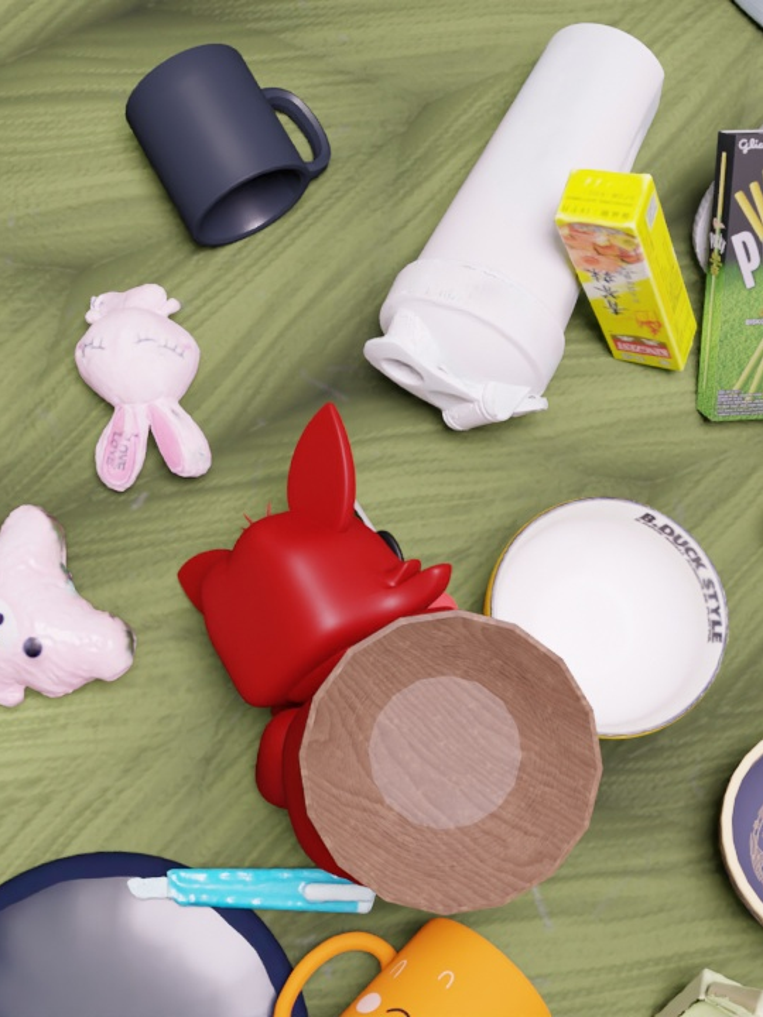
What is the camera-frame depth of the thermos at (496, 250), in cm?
68.3
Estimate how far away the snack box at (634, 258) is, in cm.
65.0
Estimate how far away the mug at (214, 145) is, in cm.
69.9
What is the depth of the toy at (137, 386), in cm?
67.3
